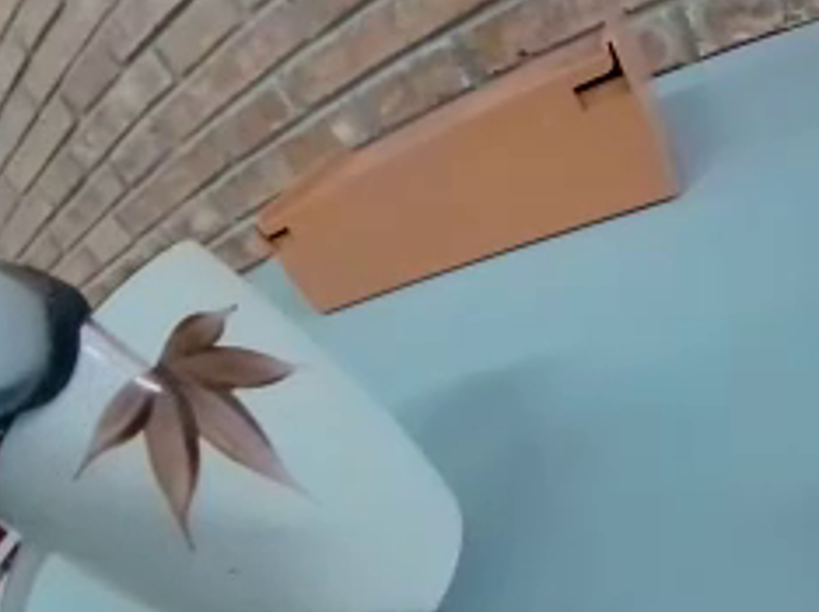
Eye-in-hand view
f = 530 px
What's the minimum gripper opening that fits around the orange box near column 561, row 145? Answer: roughly 3.1 inches
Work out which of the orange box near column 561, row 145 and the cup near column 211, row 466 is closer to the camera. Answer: the cup
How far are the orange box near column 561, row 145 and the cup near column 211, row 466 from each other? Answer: roughly 8.2 inches
